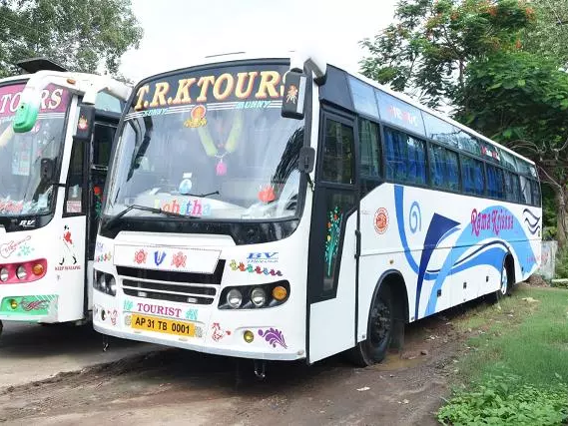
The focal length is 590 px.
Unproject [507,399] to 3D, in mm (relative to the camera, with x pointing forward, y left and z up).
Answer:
(4859, -1855, -1548)

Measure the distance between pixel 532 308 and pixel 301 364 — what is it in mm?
6090

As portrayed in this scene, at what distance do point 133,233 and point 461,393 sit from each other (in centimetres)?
326

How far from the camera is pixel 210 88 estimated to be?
5.35m

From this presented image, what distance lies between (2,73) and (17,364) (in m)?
14.3

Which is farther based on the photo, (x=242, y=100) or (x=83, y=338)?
(x=83, y=338)

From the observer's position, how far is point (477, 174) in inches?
393

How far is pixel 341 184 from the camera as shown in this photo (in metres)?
5.52

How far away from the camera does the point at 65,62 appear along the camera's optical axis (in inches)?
783

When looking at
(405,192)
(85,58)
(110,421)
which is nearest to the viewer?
(110,421)

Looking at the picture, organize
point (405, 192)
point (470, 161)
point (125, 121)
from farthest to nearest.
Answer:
point (470, 161)
point (405, 192)
point (125, 121)

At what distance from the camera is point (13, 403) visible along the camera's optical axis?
495 centimetres

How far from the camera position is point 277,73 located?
514 centimetres

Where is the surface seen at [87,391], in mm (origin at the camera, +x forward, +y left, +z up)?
(5344, 1788, -1625)

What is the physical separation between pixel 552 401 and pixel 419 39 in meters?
14.5

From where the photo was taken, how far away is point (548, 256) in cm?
1653

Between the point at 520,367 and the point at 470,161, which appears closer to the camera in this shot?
the point at 520,367

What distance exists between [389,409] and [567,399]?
58.5 inches

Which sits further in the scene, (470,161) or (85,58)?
(85,58)

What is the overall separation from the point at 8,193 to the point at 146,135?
182cm

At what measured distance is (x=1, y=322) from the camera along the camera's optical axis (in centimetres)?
657

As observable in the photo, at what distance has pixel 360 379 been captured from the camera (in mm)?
5954

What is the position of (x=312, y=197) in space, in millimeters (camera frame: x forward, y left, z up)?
(4995, -247, 136)
